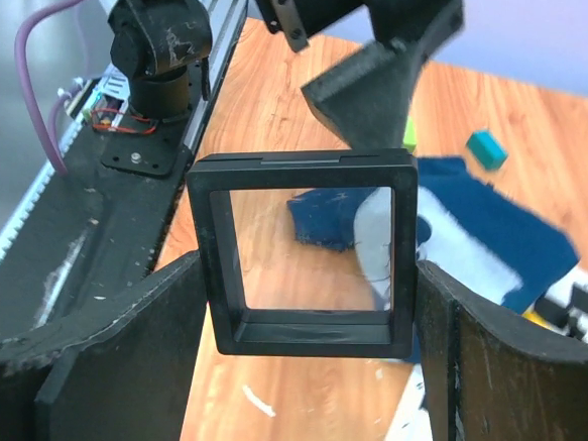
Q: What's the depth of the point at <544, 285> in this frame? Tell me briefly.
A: That's 0.381 metres.
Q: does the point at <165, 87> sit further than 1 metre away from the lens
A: nope
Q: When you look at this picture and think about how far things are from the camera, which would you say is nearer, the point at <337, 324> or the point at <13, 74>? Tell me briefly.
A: That's the point at <337, 324>.
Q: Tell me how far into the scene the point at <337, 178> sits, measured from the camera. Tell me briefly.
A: It's about 0.122 metres away.
